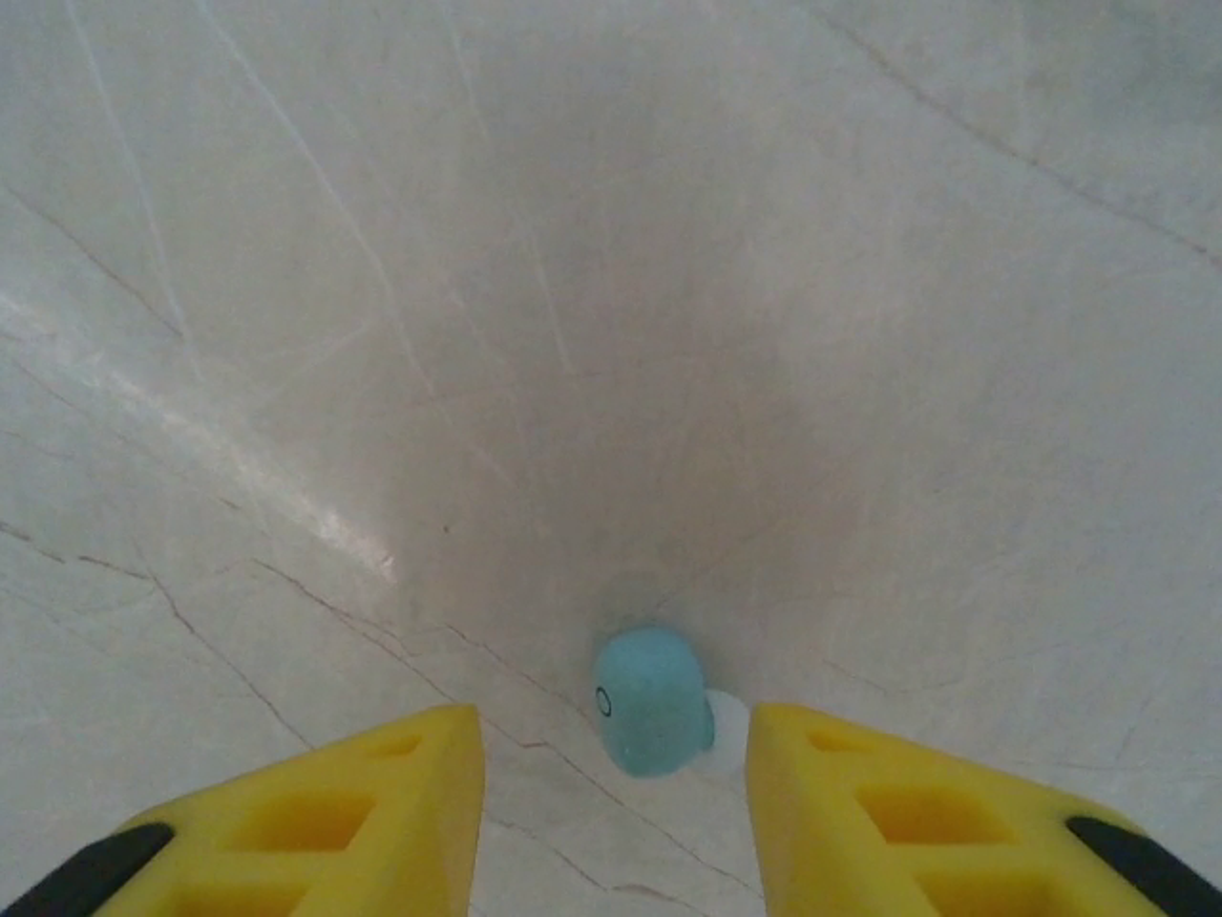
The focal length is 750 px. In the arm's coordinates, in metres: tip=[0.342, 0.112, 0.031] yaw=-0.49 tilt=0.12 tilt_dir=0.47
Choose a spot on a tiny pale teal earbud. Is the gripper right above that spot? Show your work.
Tiny pale teal earbud: pixel (650, 703)
Going straight down, the gripper lands at: (608, 687)
Gap right in the picture ≈ 0.006 m
Gap up in the picture ≈ -0.001 m
Picture right, in the arm's axes = (cos(yaw), sin(yaw)) = (cos(-0.49), sin(-0.49)) = (0.882, -0.471)
Picture up, in the arm's axes = (-sin(yaw), cos(yaw)) = (0.471, 0.882)
Move = gap right · picture right + gap up · picture up = 0.006 · (0.882, -0.471) + (-0.001) · (0.471, 0.882) = (0.005, -0.004) m
Target = tip + move = (0.342, 0.112) + (0.005, -0.004) = (0.347, 0.108) m
Length of the move = √(0.005² + (-0.004)²) = 0.006 m
Lined up (within 0.02 m)? 0.006 < 0.02, so yes
